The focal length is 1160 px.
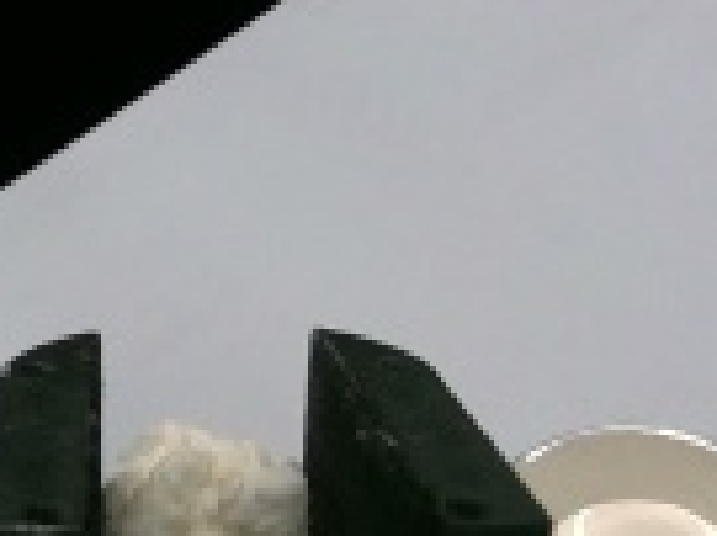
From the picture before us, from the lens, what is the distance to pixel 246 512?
0.091 m

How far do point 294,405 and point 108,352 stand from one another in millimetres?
86

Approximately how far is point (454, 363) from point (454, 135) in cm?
12.1

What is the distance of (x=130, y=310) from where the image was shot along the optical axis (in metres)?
0.414

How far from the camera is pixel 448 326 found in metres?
0.352

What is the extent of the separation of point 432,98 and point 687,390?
0.617ft

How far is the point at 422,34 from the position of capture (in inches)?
19.75

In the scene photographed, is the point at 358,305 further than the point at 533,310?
Yes

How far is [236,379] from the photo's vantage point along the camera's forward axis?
36.4 centimetres

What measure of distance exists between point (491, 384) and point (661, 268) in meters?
0.058

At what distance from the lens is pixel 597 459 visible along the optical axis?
0.277 m

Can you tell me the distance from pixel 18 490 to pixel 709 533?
8.55 inches

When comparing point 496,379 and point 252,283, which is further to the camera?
point 252,283

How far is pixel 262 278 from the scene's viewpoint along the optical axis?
0.402 meters

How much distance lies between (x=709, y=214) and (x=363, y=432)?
0.924 ft

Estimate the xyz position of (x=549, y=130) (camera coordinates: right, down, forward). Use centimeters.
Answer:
(6.1, -4.5, 41.4)

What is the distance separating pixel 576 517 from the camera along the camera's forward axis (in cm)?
27.9

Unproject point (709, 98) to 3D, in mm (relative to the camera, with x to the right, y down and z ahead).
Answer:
(106, -52, 397)

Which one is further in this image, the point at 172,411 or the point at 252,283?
the point at 252,283

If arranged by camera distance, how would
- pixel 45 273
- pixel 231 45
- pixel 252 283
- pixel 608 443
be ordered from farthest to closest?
pixel 231 45, pixel 45 273, pixel 252 283, pixel 608 443

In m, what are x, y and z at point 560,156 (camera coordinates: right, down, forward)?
(0.062, -0.035, 0.401)

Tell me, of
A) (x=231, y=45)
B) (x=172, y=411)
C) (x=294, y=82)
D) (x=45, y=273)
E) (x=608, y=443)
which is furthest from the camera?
(x=231, y=45)

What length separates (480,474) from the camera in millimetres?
81
